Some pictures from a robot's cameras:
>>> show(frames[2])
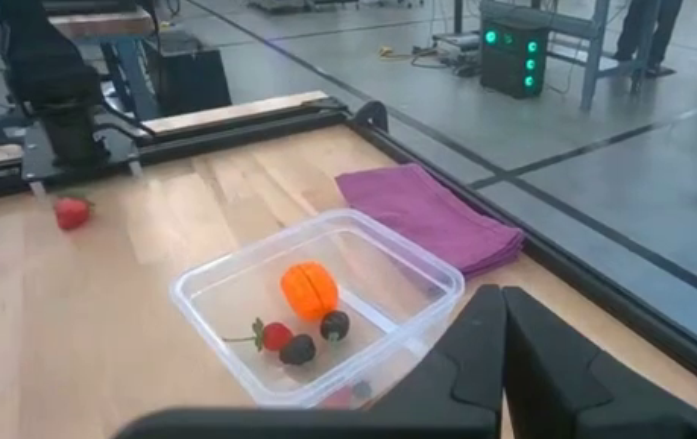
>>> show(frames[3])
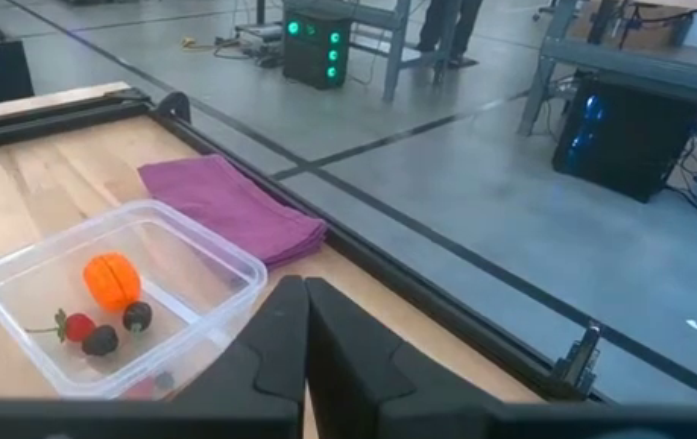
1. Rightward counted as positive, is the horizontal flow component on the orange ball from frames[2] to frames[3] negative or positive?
Negative.
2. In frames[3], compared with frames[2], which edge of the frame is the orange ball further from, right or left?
Right.
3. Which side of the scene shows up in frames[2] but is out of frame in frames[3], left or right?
Left.
